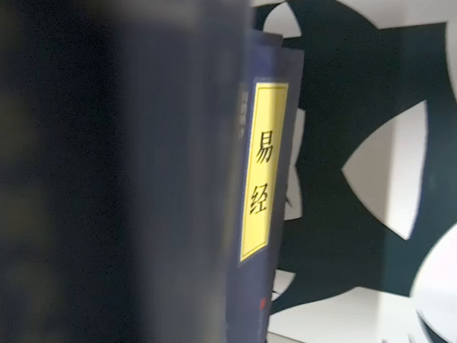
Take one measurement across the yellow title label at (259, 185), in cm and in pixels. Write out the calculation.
True size ≈ 8.9 cm
Opposite edges: (252, 254), (271, 82)
Apparent size = sqrt((271 - 252)^2 + (254 - 82)^2) = 173 px
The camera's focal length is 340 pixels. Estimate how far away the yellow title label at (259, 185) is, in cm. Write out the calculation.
Distance from the camera = focal length * true size / apparent size = 340 * 8.9 / 173 = 17.5 cm
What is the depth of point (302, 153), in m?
0.35
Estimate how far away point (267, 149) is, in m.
0.18
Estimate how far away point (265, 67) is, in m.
0.17
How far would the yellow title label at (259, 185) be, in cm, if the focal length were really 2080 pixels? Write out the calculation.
Distance from the camera = focal length * true size / apparent size = 2080 * 8.9 / 173 = 107.0 cm
